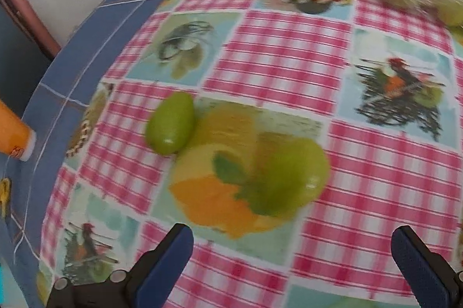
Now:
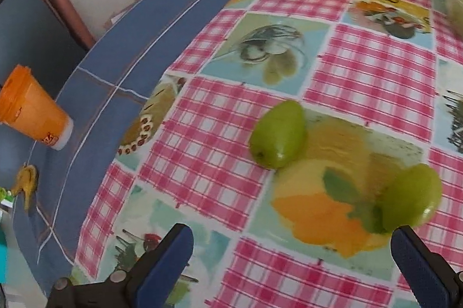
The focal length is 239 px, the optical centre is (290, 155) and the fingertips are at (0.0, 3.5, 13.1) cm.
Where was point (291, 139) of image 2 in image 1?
[176, 127]
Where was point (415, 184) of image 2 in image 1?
[289, 159]
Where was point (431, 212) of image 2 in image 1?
[318, 189]
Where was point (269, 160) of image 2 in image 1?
[159, 148]
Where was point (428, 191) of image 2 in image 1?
[306, 165]
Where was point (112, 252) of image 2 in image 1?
[63, 243]
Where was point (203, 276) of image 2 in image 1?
[122, 258]
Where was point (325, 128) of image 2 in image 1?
[218, 113]
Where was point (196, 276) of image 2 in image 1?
[117, 258]
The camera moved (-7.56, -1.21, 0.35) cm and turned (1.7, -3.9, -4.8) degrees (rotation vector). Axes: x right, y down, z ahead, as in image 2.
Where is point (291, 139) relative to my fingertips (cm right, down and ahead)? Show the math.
Match in image 1: (176, 127)
Lens distortion: too large to triangulate
Estimated depth ≈ 17.3 cm
Right of the camera = (x - centre x) · depth / focal length = (291 - 290) · 17.3 / 239 = 0.1 cm
Down from the camera = (y - centre y) · depth / focal length = (139 - 155) · 17.3 / 239 = -1.2 cm
Offset = (right, down, depth) - fingertips = (0.1, -1.2, 17.3) - (0.0, 3.5, 13.1) = (0.1, -4.7, 4.2) cm
Would the fingertips close on that exact spot? no
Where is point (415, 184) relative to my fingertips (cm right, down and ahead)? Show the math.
Match in image 1: (289, 159)
Lens distortion: too large to triangulate
Estimated depth ≈ 14.4 cm
Right of the camera ≈ 8.4 cm
Down from the camera ≈ 1.9 cm
Offset = (right, down, depth) - fingertips = (8.4, 1.9, 14.4) - (0.0, 3.5, 13.1) = (8.4, -1.6, 1.3) cm
Would the fingertips close on that exact spot? no
